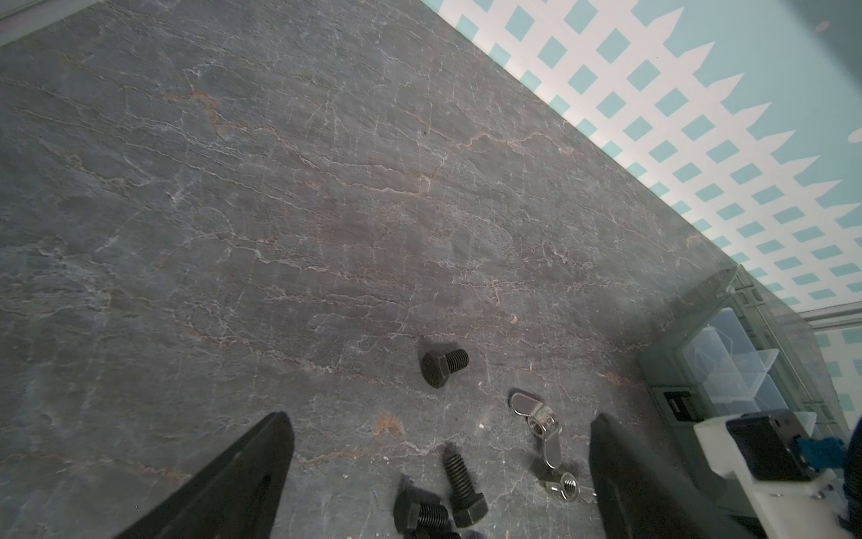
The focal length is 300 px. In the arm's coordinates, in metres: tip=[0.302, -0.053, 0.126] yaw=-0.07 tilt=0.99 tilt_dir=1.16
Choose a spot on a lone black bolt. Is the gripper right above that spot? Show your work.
Lone black bolt: at (443, 368)
Where the gripper would land: (349, 424)
Gap right in the picture ≈ 0.056 m
Gap up in the picture ≈ 0.032 m
Picture right, in the arm's axes = (cos(yaw), sin(yaw)) = (cos(-0.07), sin(-0.07)) = (0.998, -0.070)
Picture up, in the arm's axes = (-sin(yaw), cos(yaw)) = (0.070, 0.998)
Move = gap right × picture right + gap up × picture up = 0.056 × (0.998, -0.070) + 0.032 × (0.070, 0.998) = (0.058, 0.028) m
Target = tip + move = (0.302, -0.053) + (0.058, 0.028) = (0.360, -0.025) m
Distance to move = √(0.058² + 0.028²) = 0.064 m
Lined up (within 0.02 m)? 0.064 ≥ 0.02, so no
